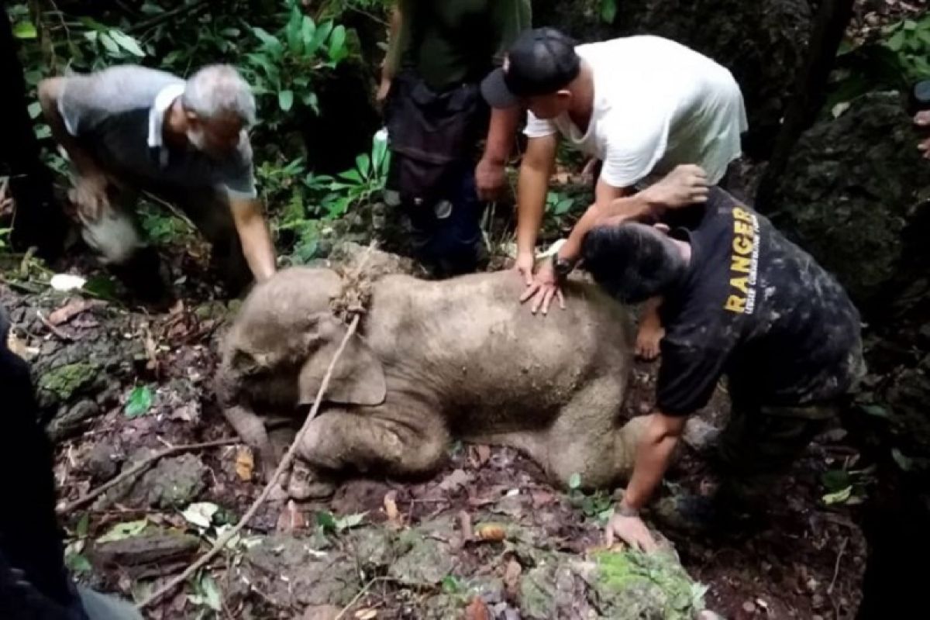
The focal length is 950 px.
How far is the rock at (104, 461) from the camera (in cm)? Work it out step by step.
Opposite edges: (84, 460), (124, 460)
Physical size ≈ 16.1 cm
Size in pixels = 124 - 84 = 40 px
Distance = focal length * physical size / size in pixels = 950 * 16.1 / 40 = 382.4 cm
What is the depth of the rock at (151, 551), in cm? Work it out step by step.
Opposite edges: (88, 556), (201, 542)
Physical size ≈ 40.4 cm
Size in pixels = sqrt((201 - 88)^2 + (556 - 542)^2) = 114 px
Distance = focal length * physical size / size in pixels = 950 * 40.4 / 114 = 336.7 cm
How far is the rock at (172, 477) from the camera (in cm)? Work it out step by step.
Opposite edges: (128, 496), (206, 478)
Physical size ≈ 31.7 cm
Size in pixels = sqrt((206 - 128)^2 + (496 - 478)^2) = 80 px
Distance = focal length * physical size / size in pixels = 950 * 31.7 / 80 = 376.4 cm
